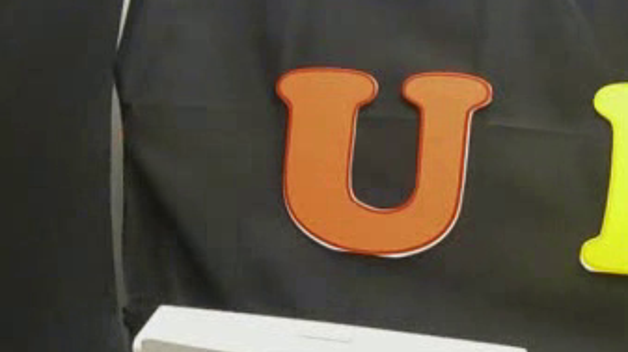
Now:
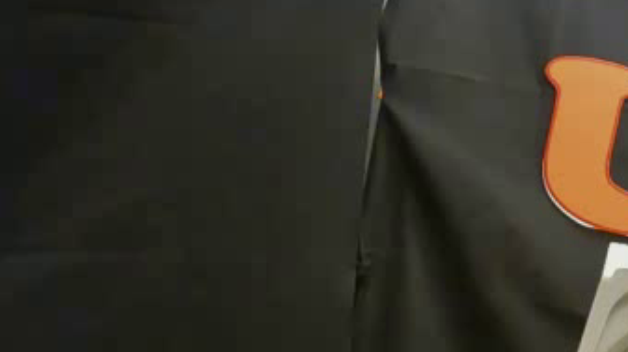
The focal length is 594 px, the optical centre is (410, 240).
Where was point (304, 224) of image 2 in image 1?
[57, 278]
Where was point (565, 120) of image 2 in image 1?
[300, 137]
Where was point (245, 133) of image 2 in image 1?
out of view
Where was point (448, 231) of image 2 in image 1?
[202, 268]
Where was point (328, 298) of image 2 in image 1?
[103, 348]
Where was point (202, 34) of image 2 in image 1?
out of view
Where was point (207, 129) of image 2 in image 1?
out of view
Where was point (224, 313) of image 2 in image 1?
out of view
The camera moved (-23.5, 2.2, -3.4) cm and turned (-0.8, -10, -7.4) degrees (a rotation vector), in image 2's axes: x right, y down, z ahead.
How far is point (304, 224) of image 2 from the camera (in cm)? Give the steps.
In image 1: (57, 278)
Lens distortion: too large to triangulate
Estimated depth ~ 91.7 cm
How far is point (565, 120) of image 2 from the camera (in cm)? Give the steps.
In image 1: (300, 137)
Lens distortion: too large to triangulate
Estimated depth ~ 91.1 cm
